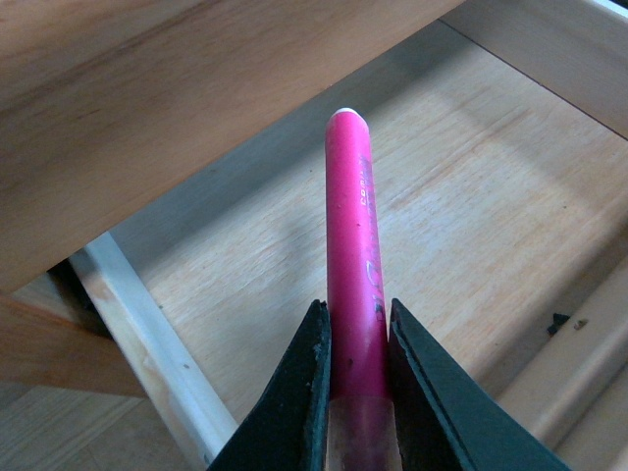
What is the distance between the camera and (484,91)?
0.310m

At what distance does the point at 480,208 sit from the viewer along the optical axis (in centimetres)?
26.5

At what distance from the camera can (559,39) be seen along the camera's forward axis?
277 mm

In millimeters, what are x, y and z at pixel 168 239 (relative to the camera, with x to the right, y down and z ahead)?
(-94, -1, 253)

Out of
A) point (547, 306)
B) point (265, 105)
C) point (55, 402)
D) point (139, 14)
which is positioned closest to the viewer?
point (139, 14)

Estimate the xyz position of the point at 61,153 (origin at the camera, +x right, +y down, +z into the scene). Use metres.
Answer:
(-0.070, -0.024, 0.107)

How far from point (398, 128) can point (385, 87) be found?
0.042m

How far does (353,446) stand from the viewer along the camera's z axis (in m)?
0.081

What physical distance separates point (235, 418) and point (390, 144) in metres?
0.212

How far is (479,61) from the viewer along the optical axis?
32.3 centimetres

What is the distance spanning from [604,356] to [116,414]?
543 mm

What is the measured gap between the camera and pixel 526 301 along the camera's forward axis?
0.774ft

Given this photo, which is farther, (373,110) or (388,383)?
(373,110)

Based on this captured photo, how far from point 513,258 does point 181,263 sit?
212mm

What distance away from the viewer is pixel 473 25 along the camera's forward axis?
0.324 m

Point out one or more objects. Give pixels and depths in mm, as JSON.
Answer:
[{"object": "pink marker", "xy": [353, 236], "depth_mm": 107}]

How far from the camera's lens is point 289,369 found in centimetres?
7.4

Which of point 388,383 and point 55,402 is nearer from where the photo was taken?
point 388,383
